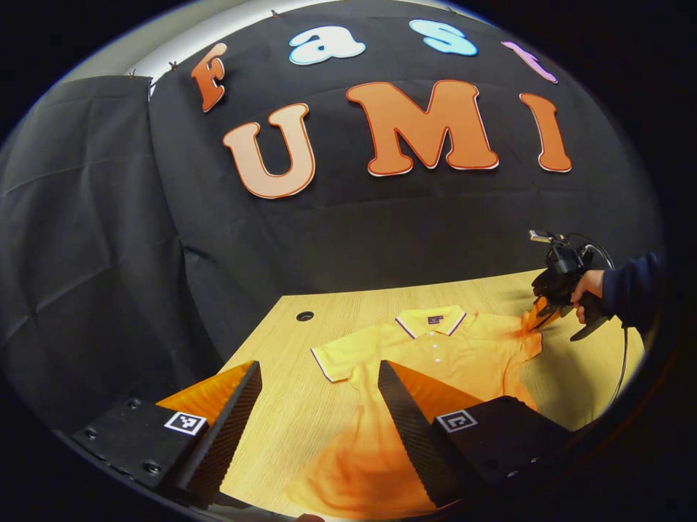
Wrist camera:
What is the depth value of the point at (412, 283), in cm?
73.5 cm
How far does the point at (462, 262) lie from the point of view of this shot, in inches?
26.7 in
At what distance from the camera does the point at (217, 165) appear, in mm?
666 mm
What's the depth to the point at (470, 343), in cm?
41.7 cm
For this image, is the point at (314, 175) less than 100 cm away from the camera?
Yes
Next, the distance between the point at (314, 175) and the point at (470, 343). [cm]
64.0 cm
